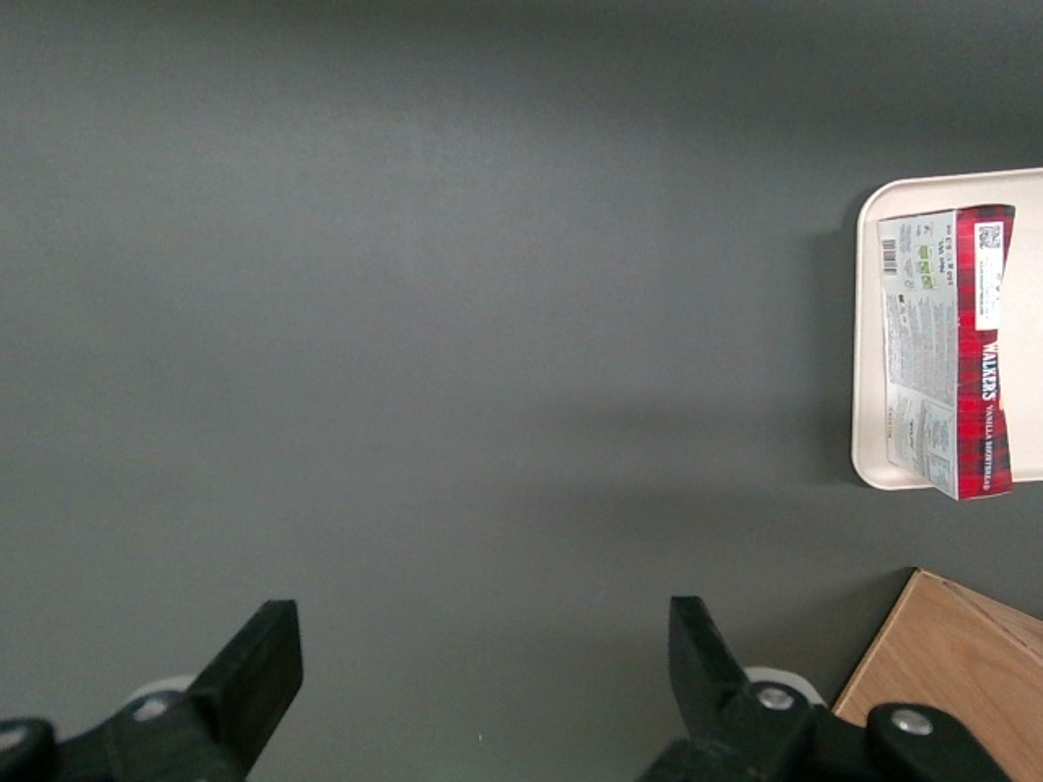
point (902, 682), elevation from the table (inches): 2.5
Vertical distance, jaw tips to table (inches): 16.0
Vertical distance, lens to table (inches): 21.9
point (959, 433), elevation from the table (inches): 4.0
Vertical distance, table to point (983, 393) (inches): 4.2
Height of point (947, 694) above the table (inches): 4.2
